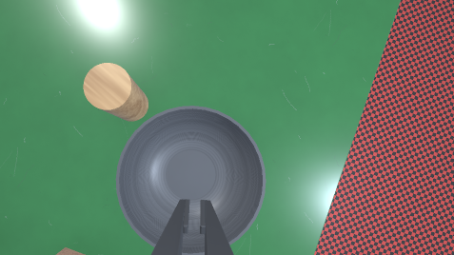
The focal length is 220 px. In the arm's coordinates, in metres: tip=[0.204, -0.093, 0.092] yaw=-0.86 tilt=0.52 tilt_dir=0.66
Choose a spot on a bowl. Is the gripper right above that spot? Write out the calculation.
Bowl: pixel (191, 170)
Where the gripper would land: (192, 171)
Gap right in the image: about -0.001 m
Gap up in the image: about 0.001 m
Image right, in the arm's axes = (cos(yaw), sin(yaw)) = (cos(-0.86), sin(-0.86)) = (0.652, -0.758)
Image up, in the arm's axes = (-sin(yaw), cos(yaw)) = (0.758, 0.652)
Move = gap right * image right + gap up * image up = -0.001 * (0.652, -0.758) + 0.001 * (0.758, 0.652) = (0.000, 0.001) m
New position = tip + move = (0.204, -0.093) + (0.000, 0.001) = (0.204, -0.092) m
Length of the move = sqrt(0.000^2 + 0.001^2) = 0.001 m
Lined up (within 0.02 m)? 0.001 < 0.02, so yes
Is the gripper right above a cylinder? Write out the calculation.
Cylinder: pixel (115, 92)
Where the gripper would land: (192, 171)
Gap right in the image: about -0.069 m
Gap up in the image: about 0.073 m
Image right, in the arm's axes = (cos(yaw), sin(yaw)) = (cos(-0.86), sin(-0.86)) = (0.652, -0.758)
Image up, in the arm's axes = (-sin(yaw), cos(yaw)) = (0.758, 0.652)
Move = gap right * image right + gap up * image up = -0.069 * (0.652, -0.758) + 0.073 * (0.758, 0.652) = (0.010, 0.100) m
New position = tip + move = (0.204, -0.093) + (0.010, 0.100) = (0.214, 0.007) m
Length of the move = sqrt(0.010^2 + 0.100^2) = 0.100 m
Lined up (within 0.02 m)? 0.100 >= 0.02, so no
